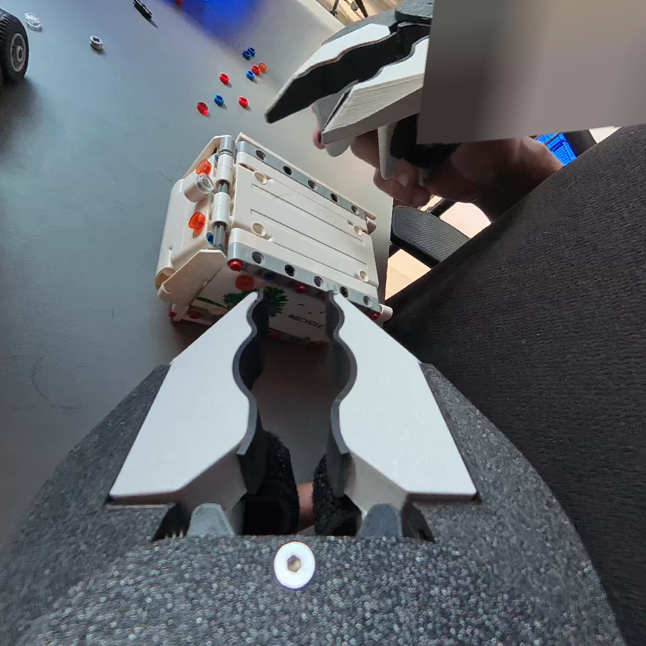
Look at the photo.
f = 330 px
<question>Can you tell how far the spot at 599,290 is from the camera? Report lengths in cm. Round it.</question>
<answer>17 cm</answer>
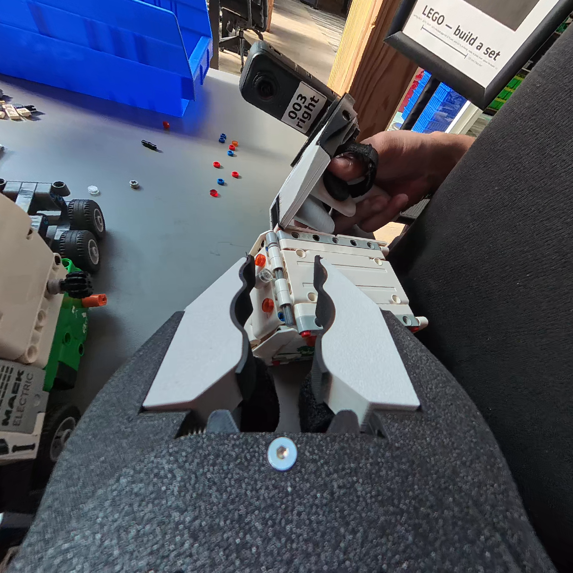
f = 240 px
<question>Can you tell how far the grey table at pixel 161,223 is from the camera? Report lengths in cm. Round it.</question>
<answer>22 cm</answer>
